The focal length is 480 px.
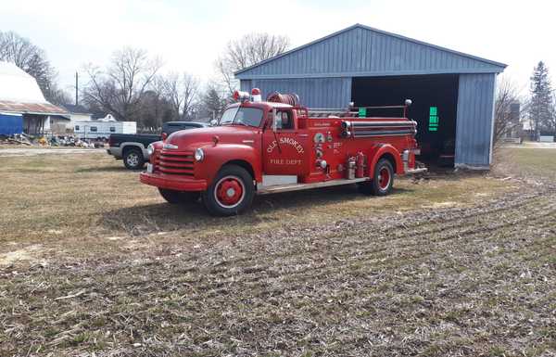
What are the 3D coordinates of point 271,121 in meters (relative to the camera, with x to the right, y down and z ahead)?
(-0.13, -1.07, 9.07)

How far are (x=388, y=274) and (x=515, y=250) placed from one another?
2128mm

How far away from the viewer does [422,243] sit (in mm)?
6570

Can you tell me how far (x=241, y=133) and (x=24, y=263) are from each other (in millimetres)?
4267

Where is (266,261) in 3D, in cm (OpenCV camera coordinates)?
(-14, 99, 566)

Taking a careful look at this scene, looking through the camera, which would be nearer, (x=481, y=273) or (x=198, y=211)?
(x=481, y=273)

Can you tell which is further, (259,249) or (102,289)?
(259,249)

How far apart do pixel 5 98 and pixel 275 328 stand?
172 feet

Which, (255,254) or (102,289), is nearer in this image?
(102,289)

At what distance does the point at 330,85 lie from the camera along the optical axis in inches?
699

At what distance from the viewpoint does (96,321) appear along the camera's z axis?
155 inches

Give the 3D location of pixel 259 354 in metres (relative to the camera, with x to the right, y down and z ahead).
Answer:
(-0.14, 1.27, 3.45)

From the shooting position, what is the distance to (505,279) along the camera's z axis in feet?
16.6

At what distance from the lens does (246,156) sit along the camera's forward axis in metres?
8.41

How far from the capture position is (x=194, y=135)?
8.21m

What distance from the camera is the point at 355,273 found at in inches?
207

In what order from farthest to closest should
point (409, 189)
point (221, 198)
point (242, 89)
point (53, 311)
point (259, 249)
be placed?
point (242, 89)
point (409, 189)
point (221, 198)
point (259, 249)
point (53, 311)

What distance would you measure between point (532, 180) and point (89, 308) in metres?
14.5

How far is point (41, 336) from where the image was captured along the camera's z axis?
366 cm

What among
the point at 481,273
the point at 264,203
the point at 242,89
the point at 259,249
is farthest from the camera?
the point at 242,89

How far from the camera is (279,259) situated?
228 inches

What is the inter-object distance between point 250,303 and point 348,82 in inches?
559

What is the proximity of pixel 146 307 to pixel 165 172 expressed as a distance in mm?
4302
